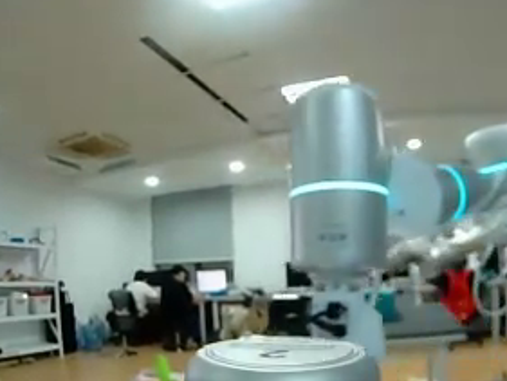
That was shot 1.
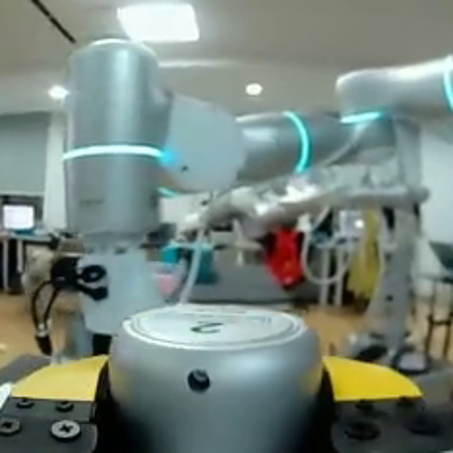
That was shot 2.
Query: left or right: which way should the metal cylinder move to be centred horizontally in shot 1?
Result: left
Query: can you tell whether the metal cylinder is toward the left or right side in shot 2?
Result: left
